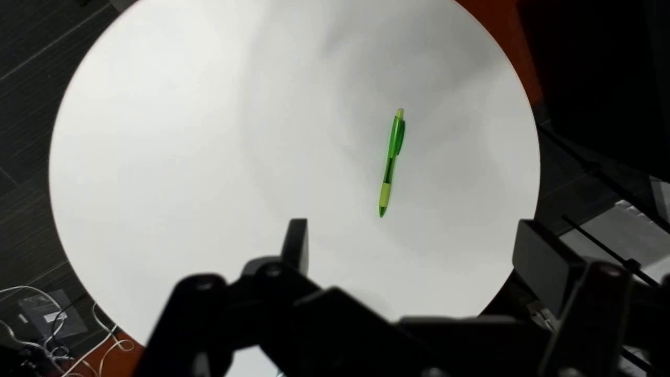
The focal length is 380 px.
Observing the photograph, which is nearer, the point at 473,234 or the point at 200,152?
the point at 200,152

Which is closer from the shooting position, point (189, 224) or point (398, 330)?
point (398, 330)

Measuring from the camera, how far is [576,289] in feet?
0.32

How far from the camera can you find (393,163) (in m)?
0.46

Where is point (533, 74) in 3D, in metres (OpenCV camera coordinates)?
(0.584, -0.346, 1.154)

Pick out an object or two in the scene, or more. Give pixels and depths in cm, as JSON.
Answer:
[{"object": "green pen", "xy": [391, 162], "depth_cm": 45.6}, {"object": "white round table", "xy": [172, 157], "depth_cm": 43.4}]

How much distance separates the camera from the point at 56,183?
1.412 ft

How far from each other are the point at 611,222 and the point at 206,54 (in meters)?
1.46

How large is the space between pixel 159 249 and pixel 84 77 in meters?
0.21

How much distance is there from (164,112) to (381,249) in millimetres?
310

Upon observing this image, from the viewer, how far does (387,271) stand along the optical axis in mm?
531

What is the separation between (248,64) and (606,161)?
1.35 meters

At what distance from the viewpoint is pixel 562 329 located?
0.274ft

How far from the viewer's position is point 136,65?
39.3 centimetres

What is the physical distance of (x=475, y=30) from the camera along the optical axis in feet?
1.34

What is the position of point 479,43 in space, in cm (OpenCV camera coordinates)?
(15.2, -15.8, 41.4)

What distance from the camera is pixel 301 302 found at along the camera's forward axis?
9.4 cm
